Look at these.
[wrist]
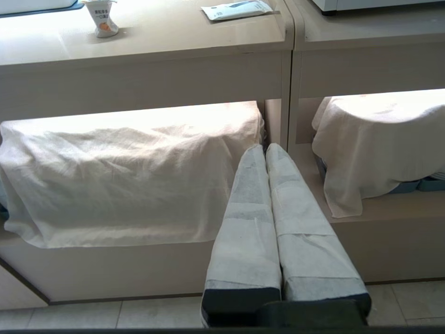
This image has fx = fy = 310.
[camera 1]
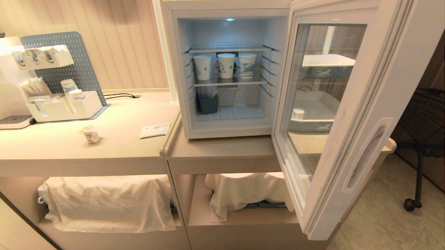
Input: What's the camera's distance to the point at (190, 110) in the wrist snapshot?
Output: Approximately 869mm.
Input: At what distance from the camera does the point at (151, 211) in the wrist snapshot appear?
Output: Approximately 858mm.
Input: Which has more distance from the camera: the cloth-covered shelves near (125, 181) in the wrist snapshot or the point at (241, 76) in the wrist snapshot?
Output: The cloth-covered shelves near (125, 181) in the wrist snapshot.
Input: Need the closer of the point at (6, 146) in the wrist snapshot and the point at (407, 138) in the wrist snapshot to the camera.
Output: The point at (407, 138) in the wrist snapshot.
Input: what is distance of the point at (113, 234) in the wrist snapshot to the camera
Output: Approximately 858mm.
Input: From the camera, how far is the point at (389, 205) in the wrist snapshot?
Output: Approximately 836mm.
